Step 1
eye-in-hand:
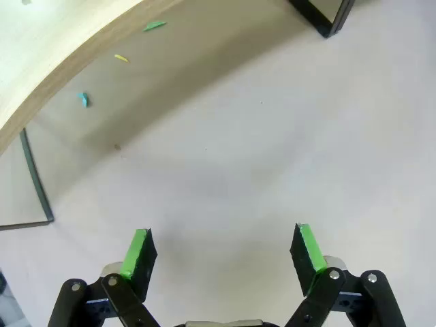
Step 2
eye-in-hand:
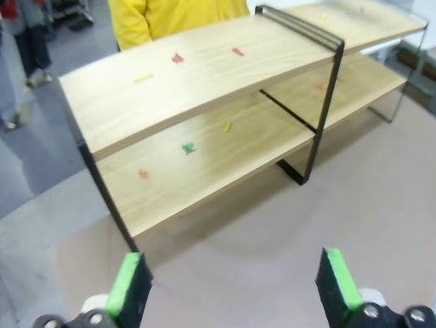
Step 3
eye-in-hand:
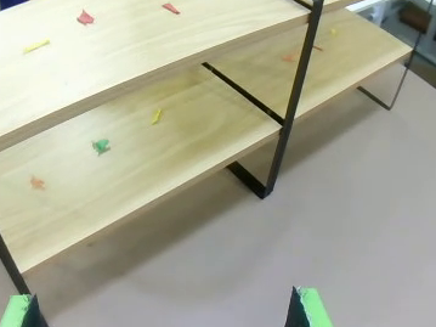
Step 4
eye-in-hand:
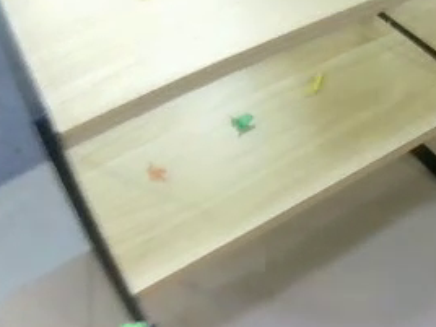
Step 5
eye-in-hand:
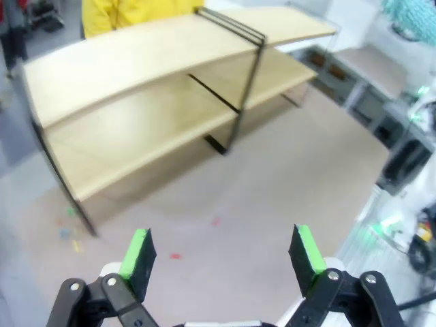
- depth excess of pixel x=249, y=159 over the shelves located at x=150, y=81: 388 mm
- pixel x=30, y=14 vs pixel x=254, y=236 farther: pixel x=30, y=14
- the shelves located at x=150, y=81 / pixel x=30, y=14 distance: 4657 mm
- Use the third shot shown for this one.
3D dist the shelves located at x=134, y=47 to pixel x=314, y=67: 410 mm
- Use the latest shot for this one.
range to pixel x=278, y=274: 527 mm
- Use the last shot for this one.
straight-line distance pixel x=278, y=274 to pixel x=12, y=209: 1609 mm
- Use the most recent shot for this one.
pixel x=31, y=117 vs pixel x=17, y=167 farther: pixel x=17, y=167
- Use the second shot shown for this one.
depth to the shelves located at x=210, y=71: 413 mm
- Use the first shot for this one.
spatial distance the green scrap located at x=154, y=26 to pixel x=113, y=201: 218 mm
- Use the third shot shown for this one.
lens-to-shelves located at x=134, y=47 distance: 396 mm
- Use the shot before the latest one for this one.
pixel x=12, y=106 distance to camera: 2146 mm
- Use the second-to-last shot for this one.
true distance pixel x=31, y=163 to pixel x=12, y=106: 339 mm
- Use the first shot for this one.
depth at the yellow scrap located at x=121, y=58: 269 mm
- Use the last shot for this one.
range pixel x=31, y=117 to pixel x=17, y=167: 1659 mm
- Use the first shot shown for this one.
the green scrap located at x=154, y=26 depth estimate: 267 mm
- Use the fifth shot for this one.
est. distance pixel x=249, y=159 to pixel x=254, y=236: 231 mm
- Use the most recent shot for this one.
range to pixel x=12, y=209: 1186 mm
